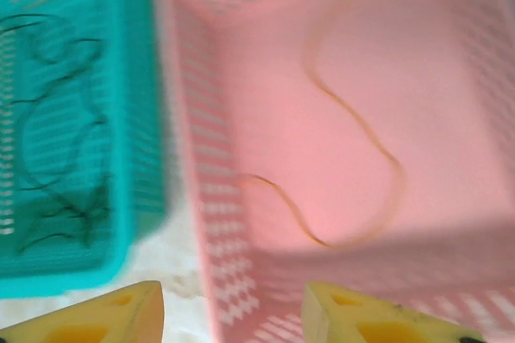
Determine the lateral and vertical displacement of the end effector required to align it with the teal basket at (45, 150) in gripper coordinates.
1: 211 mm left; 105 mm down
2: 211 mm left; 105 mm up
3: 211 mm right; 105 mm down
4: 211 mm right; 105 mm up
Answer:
1
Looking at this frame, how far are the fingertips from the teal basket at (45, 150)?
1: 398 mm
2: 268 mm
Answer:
1
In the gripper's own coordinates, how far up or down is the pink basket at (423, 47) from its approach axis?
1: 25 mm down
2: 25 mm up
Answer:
2
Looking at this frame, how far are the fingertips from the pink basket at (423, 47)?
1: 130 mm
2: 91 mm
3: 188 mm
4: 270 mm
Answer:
4
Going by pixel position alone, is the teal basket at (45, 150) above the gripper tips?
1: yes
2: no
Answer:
1
